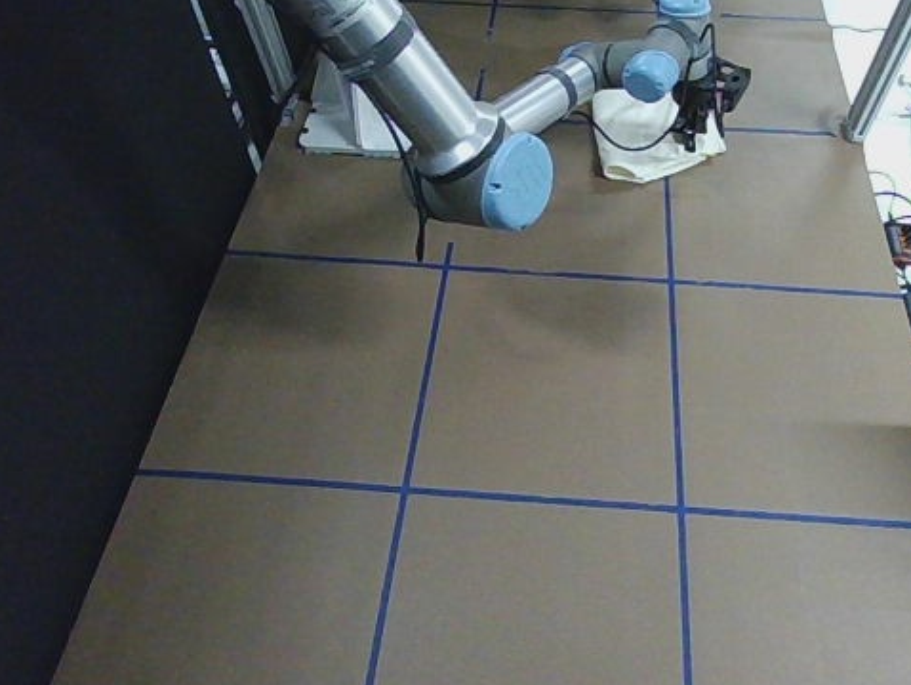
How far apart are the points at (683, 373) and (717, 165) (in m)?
0.481
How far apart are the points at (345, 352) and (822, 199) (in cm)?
92.1
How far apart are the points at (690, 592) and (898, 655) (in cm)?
26.6
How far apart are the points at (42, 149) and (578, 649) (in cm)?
90.7
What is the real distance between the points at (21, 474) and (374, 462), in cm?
43.1
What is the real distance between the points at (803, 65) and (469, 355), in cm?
102.7
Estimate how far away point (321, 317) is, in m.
1.188
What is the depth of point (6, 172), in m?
0.799
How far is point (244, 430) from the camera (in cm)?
107.0
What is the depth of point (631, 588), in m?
0.941
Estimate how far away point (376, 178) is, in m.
1.367
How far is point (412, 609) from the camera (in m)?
0.929
